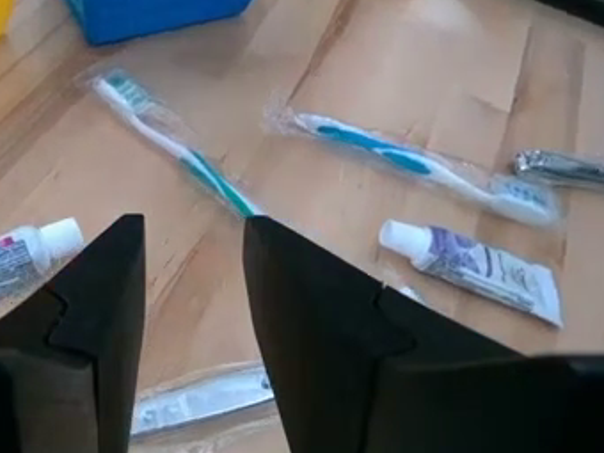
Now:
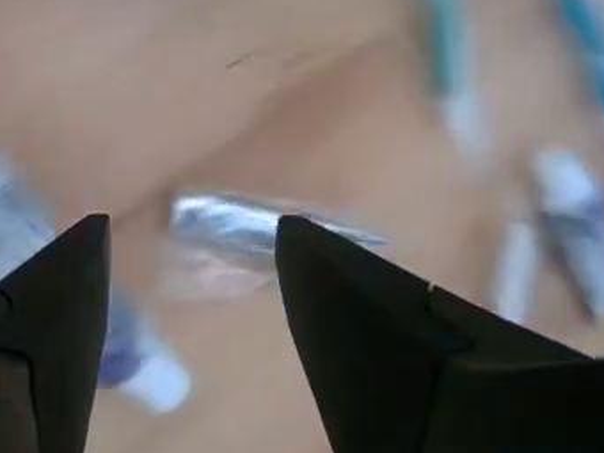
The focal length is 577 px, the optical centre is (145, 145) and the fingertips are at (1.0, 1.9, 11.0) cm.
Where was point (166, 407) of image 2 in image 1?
out of view
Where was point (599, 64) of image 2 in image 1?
[386, 154]
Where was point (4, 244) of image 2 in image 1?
out of view
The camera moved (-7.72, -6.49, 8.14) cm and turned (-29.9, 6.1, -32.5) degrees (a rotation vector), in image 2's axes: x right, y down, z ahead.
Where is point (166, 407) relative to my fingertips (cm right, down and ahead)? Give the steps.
Same point in image 1: out of view, so can't triangulate
Depth ≈ 17.1 cm
Right of the camera = (x − centre x) × depth ÷ focal length = (166 − 145) × 17.1 ÷ 577 = 0.6 cm
Down from the camera = (y − centre y) × depth ÷ focal length = (407 − 145) × 17.1 ÷ 577 = 7.8 cm
Offset = (right, down, depth) − fingertips = (0.6, 7.8, 17.1) − (1.0, 1.9, 11.0) = (-0.4, 5.9, 6.1) cm
Would closing now pinch that exact spot? no
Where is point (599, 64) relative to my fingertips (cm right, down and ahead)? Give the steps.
Same point in image 1: (386, 154)
Lens distortion: small
With the camera's turn undone = (386, 154) rotated by (29.9, -6.1, 32.5) degrees = (375, -25)
Disparity in x = 375 − 599 = -224 px
Pixels from centre = 375 − 145 = 230 px
Depth = (focal length × move right − pixels from centre × move ahead) ÷ disparity = (577 × (-7.72) − 230 × 8.14) ÷ (-224) = (-4454.44 − 1872.2) ÷ (-224) = -6326.64 ÷ (-224) = 28.2 cm
Right of the camera ≈ 22.5 cm
Down from the camera ≈ -4.0 cm
Offset = (right, down, depth) − fingertips = (22.5, -4.0, 28.2) − (1.0, 1.9, 11.0) = (21.5, -5.9, 17.2) cm
Would closing now pinch that exact spot? no
